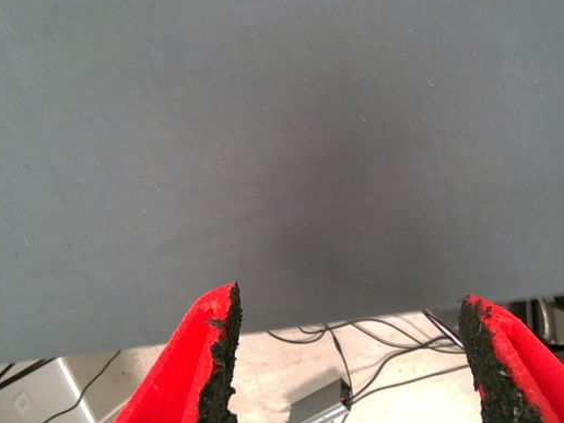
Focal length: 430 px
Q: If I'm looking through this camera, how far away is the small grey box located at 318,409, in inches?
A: 55.3 inches
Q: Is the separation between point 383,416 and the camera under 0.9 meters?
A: no
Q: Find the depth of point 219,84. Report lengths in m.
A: 0.180 meters
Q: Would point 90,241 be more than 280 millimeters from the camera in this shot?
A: no
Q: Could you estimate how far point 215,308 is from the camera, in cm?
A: 8.7 centimeters
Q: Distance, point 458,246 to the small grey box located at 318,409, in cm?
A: 137.1 centimeters
